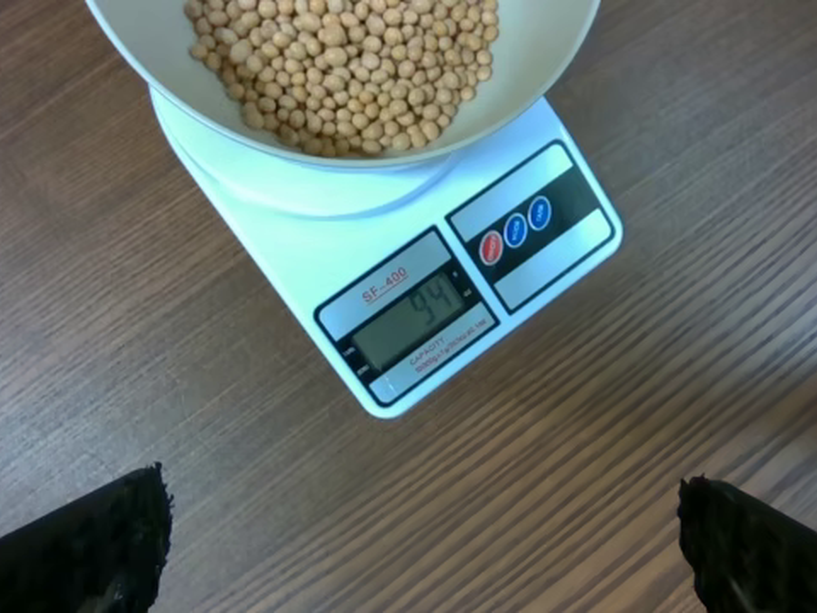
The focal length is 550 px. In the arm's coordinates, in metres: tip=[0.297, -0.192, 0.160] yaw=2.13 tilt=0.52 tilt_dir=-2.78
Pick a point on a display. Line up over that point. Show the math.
Display: at (431, 303)
Going straight down, the gripper lands at: (396, 398)
Gap right in the picture ≈ 0.015 m
Gap up in the picture ≈ 0.043 m
Picture right, in the arm's axes = (cos(yaw), sin(yaw)) = (cos(2.13), sin(2.13)) = (-0.531, 0.848)
Picture up, in the arm's axes = (-sin(yaw), cos(yaw)) = (-0.848, -0.531)
Move = gap right · picture right + gap up · picture up = 0.015 · (-0.531, 0.848) + 0.043 · (-0.848, -0.531) = (-0.044, -0.010) m
New position = tip + move = (0.297, -0.192) + (-0.044, -0.010) = (0.253, -0.202) m
Distance to move = √((-0.044)² + (-0.010)²) = 0.045 m
Lined up before moving (within 0.02 m)? 0.045 ≥ 0.02, so no
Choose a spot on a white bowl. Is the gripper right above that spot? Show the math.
White bowl: at (542, 24)
Going straight down, the gripper lands at: (396, 398)
Gap right in the picture ≈ 0.050 m
Gap up in the picture ≈ 0.147 m
Picture right, in the arm's axes = (cos(yaw), sin(yaw)) = (cos(2.13), sin(2.13)) = (-0.531, 0.848)
Picture up, in the arm's axes = (-sin(yaw), cos(yaw)) = (-0.848, -0.531)
Move = gap right · picture right + gap up · picture up = 0.050 · (-0.531, 0.848) + 0.147 · (-0.848, -0.531) = (-0.151, -0.036) m
New position = tip + move = (0.297, -0.192) + (-0.151, -0.036) = (0.146, -0.228) m
Distance to move = √((-0.151)² + (-0.036)²) = 0.155 m
Lined up (within 0.02 m)? 0.155 ≥ 0.02, so no
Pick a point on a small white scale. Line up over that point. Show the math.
Small white scale: at (428, 249)
Going straight down, the gripper lands at: (396, 398)
Gap right in the picture ≈ 0.012 m
Gap up in the picture ≈ 0.067 m
Picture right, in the arm's axes = (cos(yaw), sin(yaw)) = (cos(2.13), sin(2.13)) = (-0.531, 0.848)
Picture up, in the arm's axes = (-sin(yaw), cos(yaw)) = (-0.848, -0.531)
Move = gap right · picture right + gap up · picture up = 0.012 · (-0.531, 0.848) + 0.067 · (-0.848, -0.531) = (-0.063, -0.025) m
New position = tip + move = (0.297, -0.192) + (-0.063, -0.025) = (0.234, -0.217) m
Distance to move = √((-0.063)² + (-0.025)²) = 0.068 m
Lined up before moving (within 0.02 m)? 0.068 ≥ 0.02, so no
